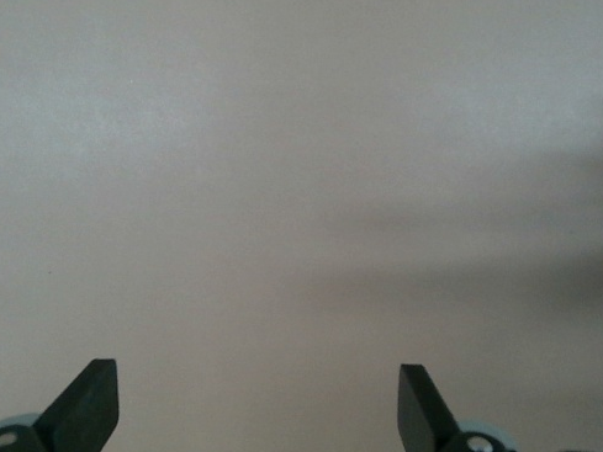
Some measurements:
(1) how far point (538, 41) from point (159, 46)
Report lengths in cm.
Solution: ~47.3cm
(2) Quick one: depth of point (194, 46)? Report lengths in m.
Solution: ~0.567m
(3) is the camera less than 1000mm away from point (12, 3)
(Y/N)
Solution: Y
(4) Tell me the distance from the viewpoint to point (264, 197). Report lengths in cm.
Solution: ~59.8cm
